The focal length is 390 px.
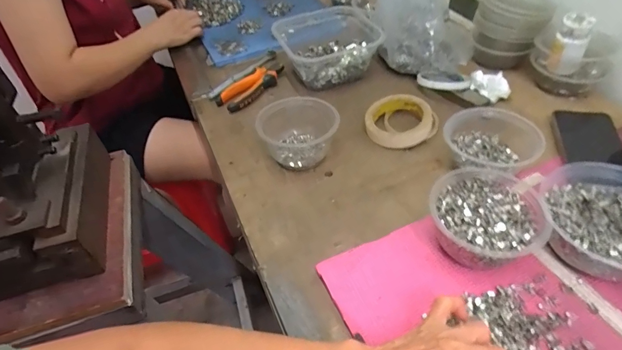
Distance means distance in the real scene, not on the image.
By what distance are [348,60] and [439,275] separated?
1.311 feet

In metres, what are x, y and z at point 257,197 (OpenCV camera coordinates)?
(-0.073, 0.031, 0.529)

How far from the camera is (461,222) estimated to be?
400 millimetres

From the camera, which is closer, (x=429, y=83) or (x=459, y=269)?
(x=459, y=269)

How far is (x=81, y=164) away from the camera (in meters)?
0.51

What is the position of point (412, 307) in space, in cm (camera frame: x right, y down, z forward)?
(10.7, 13.8, 40.5)

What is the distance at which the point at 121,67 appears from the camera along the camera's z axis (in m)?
0.76

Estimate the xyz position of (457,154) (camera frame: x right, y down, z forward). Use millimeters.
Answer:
(194, -27, 511)

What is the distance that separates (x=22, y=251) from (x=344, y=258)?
372mm

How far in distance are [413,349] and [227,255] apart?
75.6cm

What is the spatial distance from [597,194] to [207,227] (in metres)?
0.97

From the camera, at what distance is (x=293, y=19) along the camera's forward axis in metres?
0.75

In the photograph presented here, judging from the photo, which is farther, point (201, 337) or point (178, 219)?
point (178, 219)

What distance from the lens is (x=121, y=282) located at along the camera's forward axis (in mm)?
494

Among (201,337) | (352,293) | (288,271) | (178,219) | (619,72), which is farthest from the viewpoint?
(178,219)

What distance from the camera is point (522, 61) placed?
67.0 cm

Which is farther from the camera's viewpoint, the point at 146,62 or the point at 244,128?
the point at 146,62

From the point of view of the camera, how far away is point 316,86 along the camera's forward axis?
2.270 ft

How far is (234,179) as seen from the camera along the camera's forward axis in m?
0.56

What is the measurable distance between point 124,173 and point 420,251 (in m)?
0.49

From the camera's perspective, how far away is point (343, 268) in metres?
0.42

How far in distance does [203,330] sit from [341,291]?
0.14 meters

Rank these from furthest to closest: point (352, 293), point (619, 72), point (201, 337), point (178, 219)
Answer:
point (178, 219)
point (619, 72)
point (352, 293)
point (201, 337)
